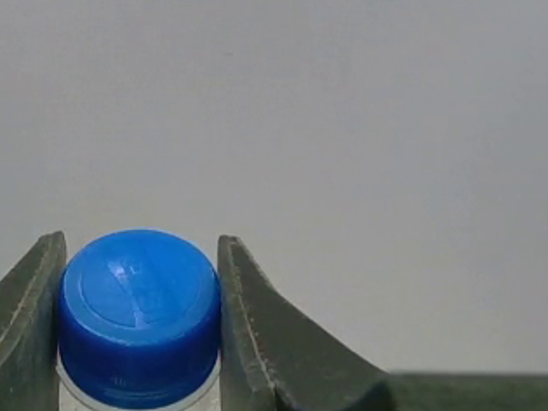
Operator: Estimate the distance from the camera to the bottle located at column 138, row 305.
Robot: 12.2 cm.
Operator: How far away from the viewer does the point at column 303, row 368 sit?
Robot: 8.2 cm.
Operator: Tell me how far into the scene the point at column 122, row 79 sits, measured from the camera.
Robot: 62.8 cm.
